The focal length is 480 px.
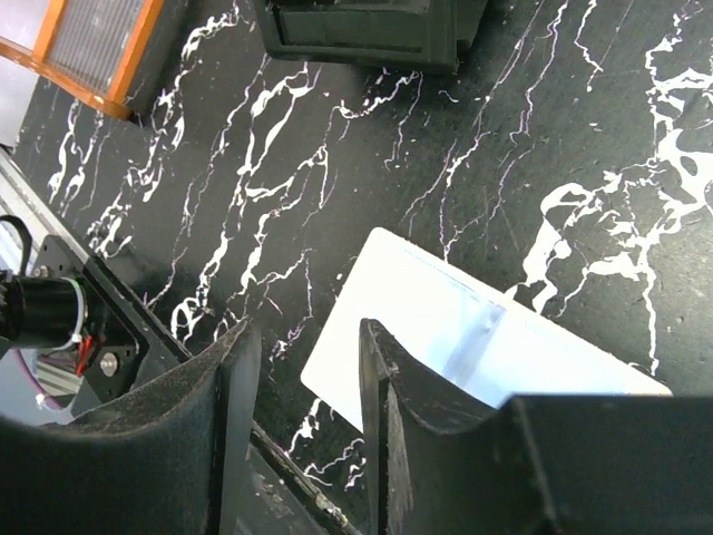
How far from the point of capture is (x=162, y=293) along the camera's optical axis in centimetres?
37.6

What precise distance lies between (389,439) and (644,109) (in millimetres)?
208

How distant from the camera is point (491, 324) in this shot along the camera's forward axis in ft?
0.79

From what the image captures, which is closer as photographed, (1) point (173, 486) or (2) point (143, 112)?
(1) point (173, 486)

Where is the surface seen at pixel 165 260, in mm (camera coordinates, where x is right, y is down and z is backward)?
(-153, -6, -378)

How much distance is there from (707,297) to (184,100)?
14.55 inches

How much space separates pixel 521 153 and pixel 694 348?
114mm

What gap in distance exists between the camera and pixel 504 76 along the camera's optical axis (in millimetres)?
254

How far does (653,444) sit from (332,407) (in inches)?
10.17

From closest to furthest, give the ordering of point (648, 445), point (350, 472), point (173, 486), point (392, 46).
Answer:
point (648, 445) < point (173, 486) < point (392, 46) < point (350, 472)

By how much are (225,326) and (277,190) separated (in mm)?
102

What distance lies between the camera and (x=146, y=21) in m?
0.39

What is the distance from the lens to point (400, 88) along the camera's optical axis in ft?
0.94

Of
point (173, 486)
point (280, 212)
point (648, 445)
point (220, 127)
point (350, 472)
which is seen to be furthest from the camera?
point (220, 127)

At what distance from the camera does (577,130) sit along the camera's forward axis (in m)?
0.23

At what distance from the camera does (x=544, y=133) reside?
0.24m

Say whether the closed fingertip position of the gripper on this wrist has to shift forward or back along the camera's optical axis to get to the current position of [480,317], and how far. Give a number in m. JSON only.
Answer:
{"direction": "forward", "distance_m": 0.094}

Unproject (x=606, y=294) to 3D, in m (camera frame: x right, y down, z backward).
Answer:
(0.111, 0.012, -0.219)

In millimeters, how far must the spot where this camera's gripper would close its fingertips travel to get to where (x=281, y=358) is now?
167

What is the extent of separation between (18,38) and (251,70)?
0.33 metres

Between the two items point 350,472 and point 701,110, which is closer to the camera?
point 701,110

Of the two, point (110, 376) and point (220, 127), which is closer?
point (220, 127)

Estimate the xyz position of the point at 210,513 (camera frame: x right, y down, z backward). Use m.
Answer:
(-0.027, 0.045, -0.086)

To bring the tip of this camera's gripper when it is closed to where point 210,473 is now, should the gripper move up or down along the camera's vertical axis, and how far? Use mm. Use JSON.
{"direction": "down", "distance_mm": 18}

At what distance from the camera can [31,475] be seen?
0.04 meters

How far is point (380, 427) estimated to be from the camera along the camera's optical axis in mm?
94

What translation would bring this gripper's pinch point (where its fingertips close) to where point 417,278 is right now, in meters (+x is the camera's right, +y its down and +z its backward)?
(0.048, -0.013, -0.114)
